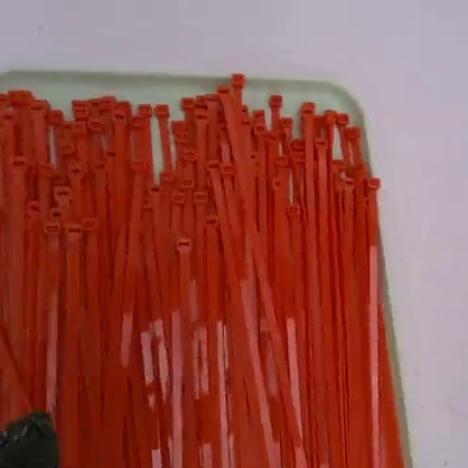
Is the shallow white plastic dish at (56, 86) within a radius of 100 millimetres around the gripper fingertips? No.
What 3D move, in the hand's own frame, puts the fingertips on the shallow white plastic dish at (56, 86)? Left 141 millimetres; up 57 millimetres; forward 241 millimetres.
